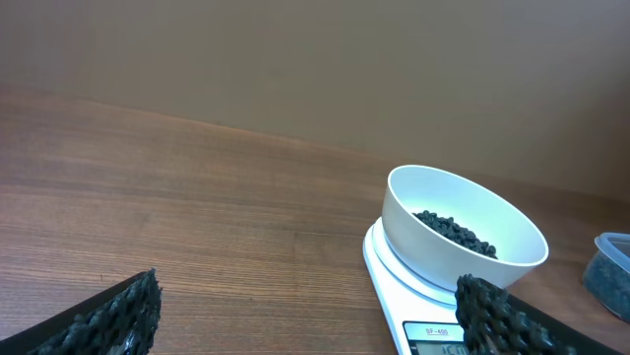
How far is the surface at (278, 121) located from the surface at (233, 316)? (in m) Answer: Approximately 0.403 m.
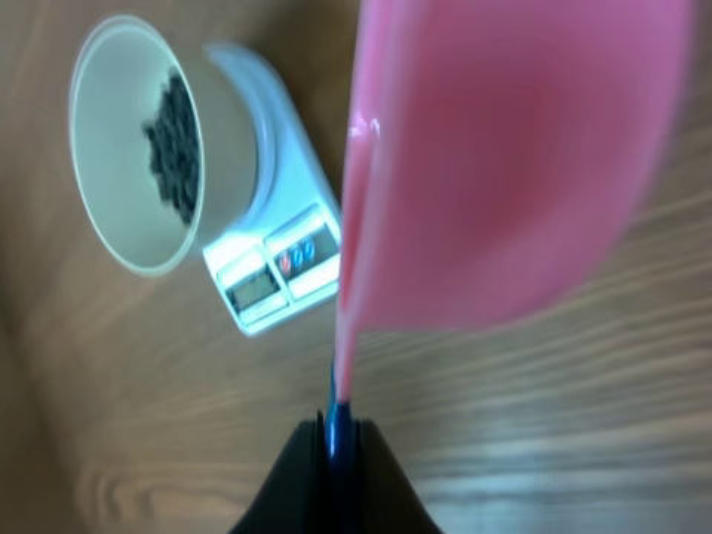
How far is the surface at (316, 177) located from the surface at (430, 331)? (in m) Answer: Approximately 0.132 m.
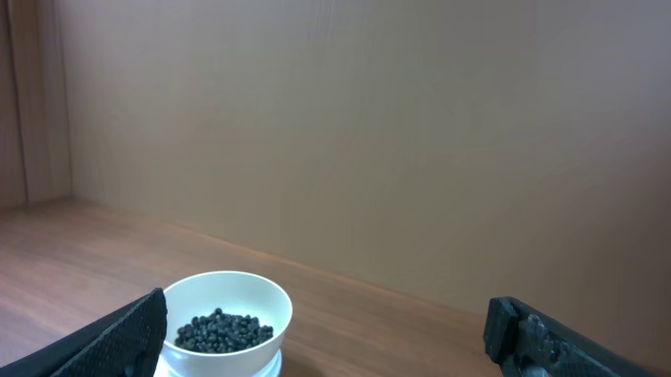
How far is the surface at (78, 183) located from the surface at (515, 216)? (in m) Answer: Approximately 1.116 m.
